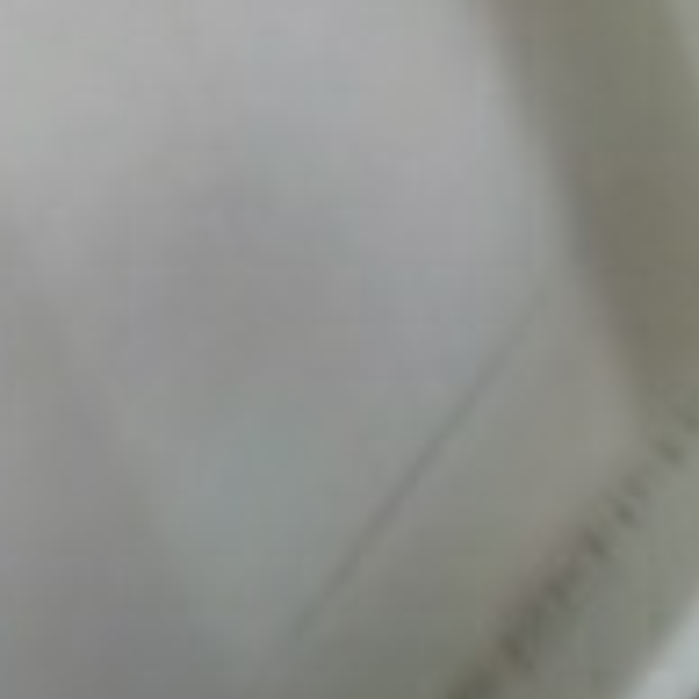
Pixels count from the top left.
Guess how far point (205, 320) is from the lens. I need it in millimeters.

About 125 mm from the camera.

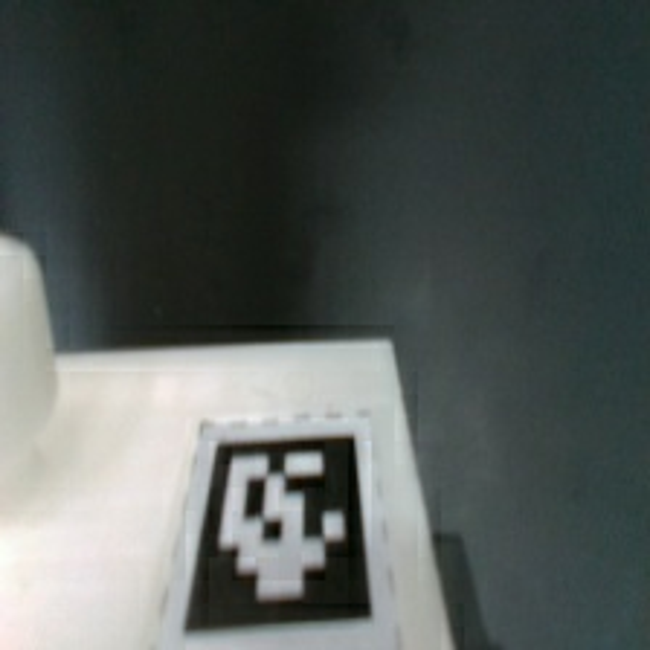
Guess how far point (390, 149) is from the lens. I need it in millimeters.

About 123 mm from the camera.

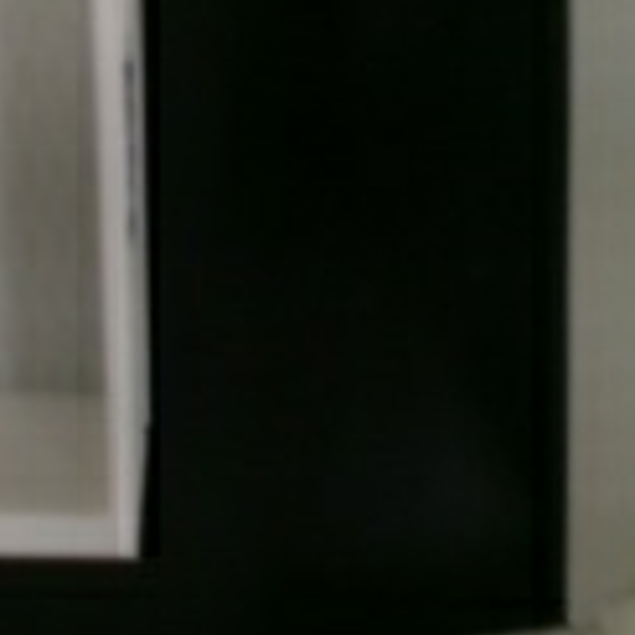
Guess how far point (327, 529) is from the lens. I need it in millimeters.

About 215 mm from the camera.

